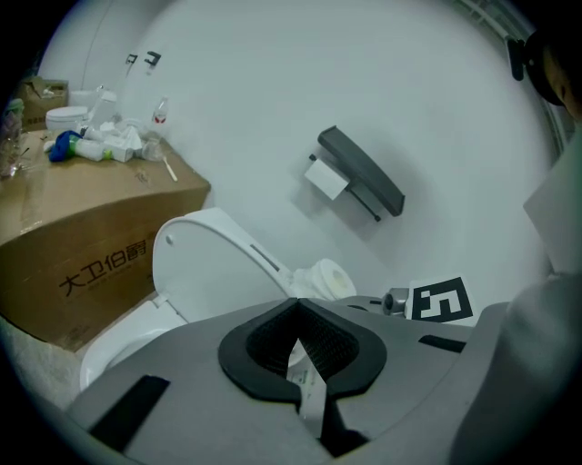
**Question:** Check: pixel (362, 237) nearer than 0.2 m to camera?
**Answer:** Nope.

**Question:** Is pixel (265, 115) more than 0.23 m from where the picture was taken?
**Answer:** Yep.

**Question:** How far back from the lens is pixel (369, 134)? Answer in meters.
**Answer:** 0.314

**Question:** Give me the range from the camera to pixel (396, 123). Answer in meters.
**Answer:** 0.279

**Question:** What's the camera depth reading for pixel (341, 111)? Answer in meters.
**Answer:** 0.310

